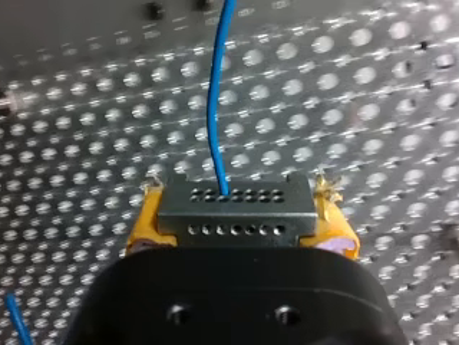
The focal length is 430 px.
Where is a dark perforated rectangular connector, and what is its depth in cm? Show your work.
Pixel: (264, 216)
Endpoints: (158, 212), (314, 210)
Apparent size = sqrt((314 - 158)**2 + (212 - 210)**2) = 156 px
Real size ~ 4.2 cm
Distance = focal length * real size / apparent size = 430 * 4.2 / 156 = 11.6 cm
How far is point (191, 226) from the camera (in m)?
0.116
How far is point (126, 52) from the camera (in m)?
0.271
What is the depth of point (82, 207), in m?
0.315
